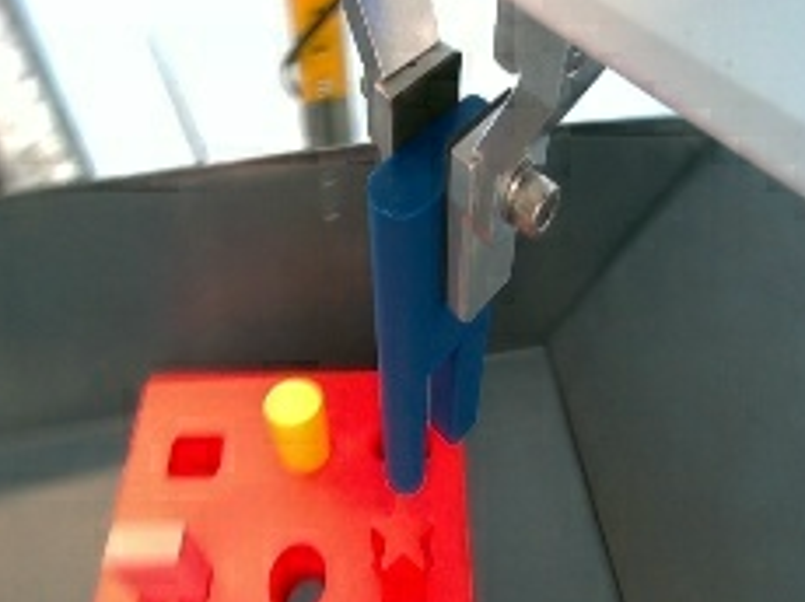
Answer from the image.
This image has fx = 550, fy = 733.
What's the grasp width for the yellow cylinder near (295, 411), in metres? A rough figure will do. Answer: 0.04 metres
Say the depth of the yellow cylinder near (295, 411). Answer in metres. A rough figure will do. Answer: 0.33 metres
